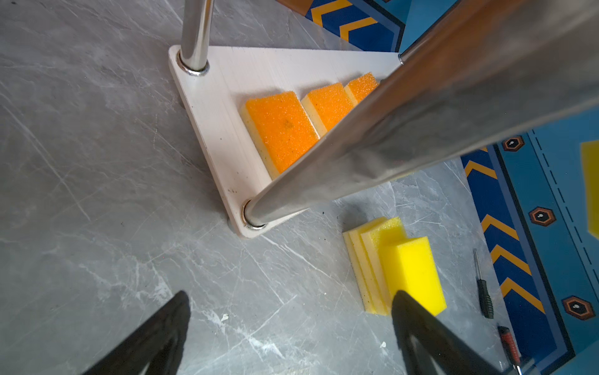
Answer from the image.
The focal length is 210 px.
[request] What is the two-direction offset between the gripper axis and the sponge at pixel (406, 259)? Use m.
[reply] Aligning the claw with the sponge at pixel (406, 259) in the gripper's own frame takes 0.141 m right and 0.108 m down.
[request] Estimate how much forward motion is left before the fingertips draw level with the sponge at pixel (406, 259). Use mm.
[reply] That'd be 131 mm.
